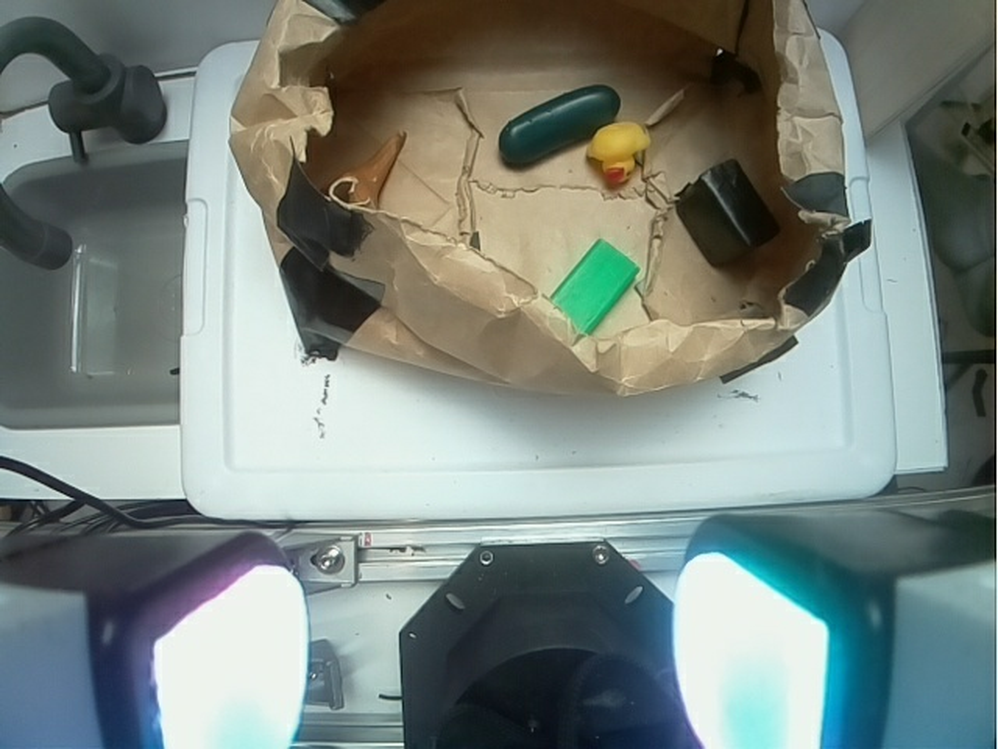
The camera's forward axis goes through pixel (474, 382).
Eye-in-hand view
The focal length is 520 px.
(1) Along the camera axes (x forward, y right, z down), how far is the yellow duck from the camera in each direction? Give signed values in mm.
Solution: (280, 81, -127)
